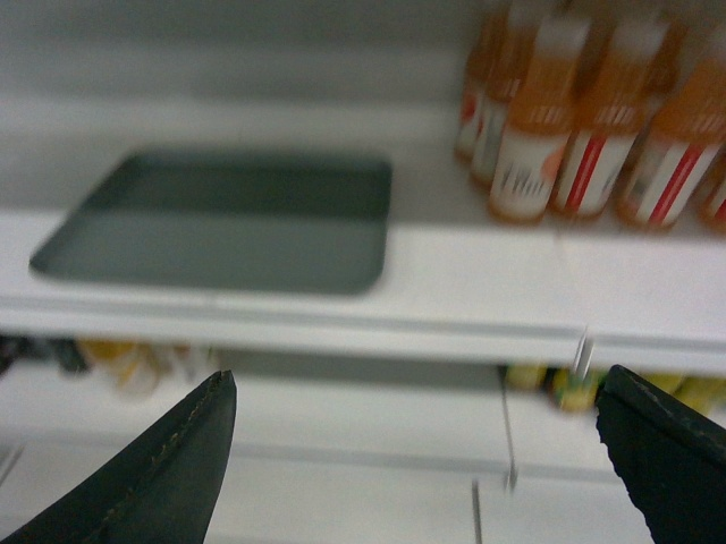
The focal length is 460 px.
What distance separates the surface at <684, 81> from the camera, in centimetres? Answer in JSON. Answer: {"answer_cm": 40.1}
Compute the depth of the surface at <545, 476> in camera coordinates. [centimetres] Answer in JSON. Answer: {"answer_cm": 60.9}
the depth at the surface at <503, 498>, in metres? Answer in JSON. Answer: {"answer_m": 0.607}
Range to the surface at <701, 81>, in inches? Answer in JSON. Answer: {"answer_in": 15.3}
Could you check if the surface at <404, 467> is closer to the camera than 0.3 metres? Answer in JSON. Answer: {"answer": false}
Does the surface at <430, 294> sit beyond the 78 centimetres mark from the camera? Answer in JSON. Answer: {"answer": false}
